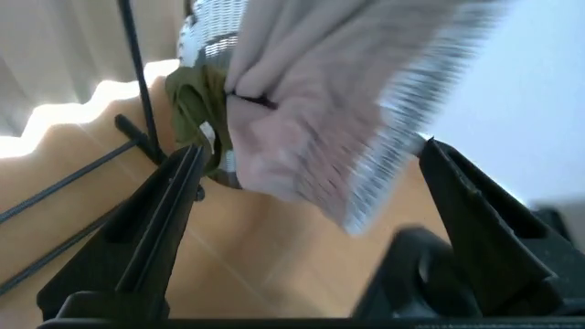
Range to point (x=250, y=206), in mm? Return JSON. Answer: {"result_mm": 912}
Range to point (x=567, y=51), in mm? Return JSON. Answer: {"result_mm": 783}
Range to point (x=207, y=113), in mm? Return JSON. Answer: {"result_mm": 515}
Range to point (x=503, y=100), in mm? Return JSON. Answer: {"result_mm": 950}
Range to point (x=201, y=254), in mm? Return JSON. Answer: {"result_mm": 800}
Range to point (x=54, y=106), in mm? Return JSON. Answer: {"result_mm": 912}
